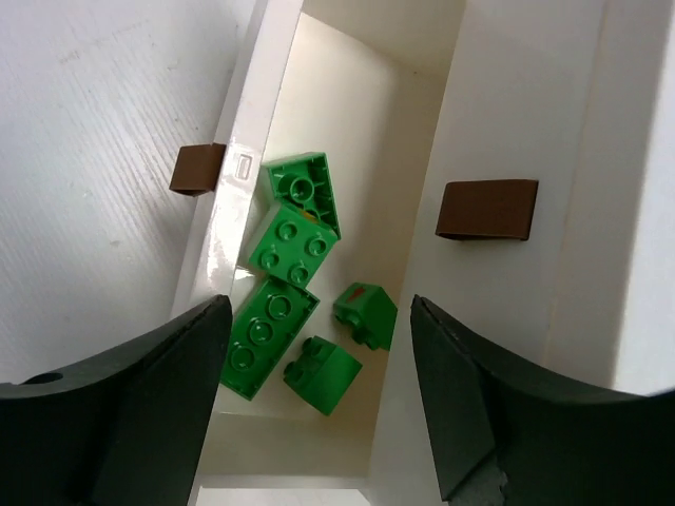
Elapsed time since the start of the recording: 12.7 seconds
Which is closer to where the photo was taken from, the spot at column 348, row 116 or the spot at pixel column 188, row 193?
The spot at pixel column 188, row 193.
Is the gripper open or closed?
The gripper is open.
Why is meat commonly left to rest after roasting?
Resting allows the juices to redistribute, so that less liquid is lost when the meat is carved.
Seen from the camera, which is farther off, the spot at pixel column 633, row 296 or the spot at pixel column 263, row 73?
The spot at pixel column 263, row 73.
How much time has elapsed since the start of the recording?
12.7 seconds
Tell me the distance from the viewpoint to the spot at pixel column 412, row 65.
Approximately 25.7 centimetres.
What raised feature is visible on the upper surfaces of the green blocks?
The green blocks have round, raised studs with hollow centres.
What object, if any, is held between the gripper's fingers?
No object appears to be held.
